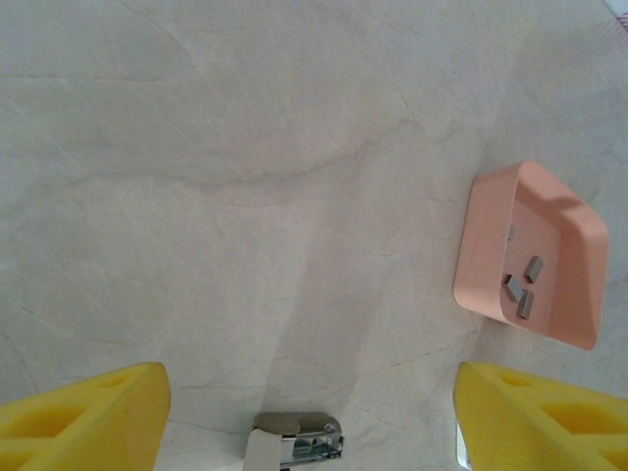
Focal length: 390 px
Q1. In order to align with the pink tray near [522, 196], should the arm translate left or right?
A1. right

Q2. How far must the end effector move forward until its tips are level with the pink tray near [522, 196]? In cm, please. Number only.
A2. 27.5

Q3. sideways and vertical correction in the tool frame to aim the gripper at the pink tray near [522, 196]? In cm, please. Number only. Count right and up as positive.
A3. [20.4, -5.3]

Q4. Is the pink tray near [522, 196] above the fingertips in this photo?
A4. yes

